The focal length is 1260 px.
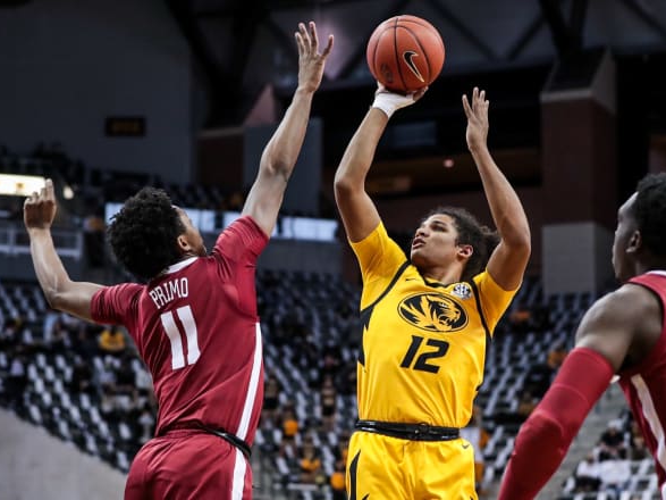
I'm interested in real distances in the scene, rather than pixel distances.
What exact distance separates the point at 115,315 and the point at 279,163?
2.63ft

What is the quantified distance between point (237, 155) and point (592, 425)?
1140cm

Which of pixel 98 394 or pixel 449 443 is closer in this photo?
pixel 449 443

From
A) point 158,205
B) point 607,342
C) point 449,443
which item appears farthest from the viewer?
point 449,443

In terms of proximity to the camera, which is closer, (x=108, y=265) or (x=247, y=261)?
(x=247, y=261)

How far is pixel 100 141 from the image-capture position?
87.9 ft

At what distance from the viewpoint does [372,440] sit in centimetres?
499

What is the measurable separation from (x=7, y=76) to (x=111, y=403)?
1239cm

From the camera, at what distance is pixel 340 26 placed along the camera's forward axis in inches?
1024

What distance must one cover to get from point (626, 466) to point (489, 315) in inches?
410

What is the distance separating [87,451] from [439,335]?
1119cm

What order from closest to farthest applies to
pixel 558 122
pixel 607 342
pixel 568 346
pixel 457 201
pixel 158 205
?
pixel 607 342 → pixel 158 205 → pixel 568 346 → pixel 558 122 → pixel 457 201

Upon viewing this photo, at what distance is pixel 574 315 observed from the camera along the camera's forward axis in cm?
2093

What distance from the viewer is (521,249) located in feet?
16.5

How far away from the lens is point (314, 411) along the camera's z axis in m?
17.9

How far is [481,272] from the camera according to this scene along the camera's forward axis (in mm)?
5568

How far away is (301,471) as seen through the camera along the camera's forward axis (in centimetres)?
1600

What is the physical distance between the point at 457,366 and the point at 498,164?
23282mm

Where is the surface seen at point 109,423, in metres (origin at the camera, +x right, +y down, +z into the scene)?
(-2.83, 2.19, 16.01)

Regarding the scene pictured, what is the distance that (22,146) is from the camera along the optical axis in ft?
85.7

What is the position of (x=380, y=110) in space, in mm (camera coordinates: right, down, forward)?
(198, -576, 5241)

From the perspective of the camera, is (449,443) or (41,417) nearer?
(449,443)

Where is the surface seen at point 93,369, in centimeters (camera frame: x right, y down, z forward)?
(-320, 160, 1695)
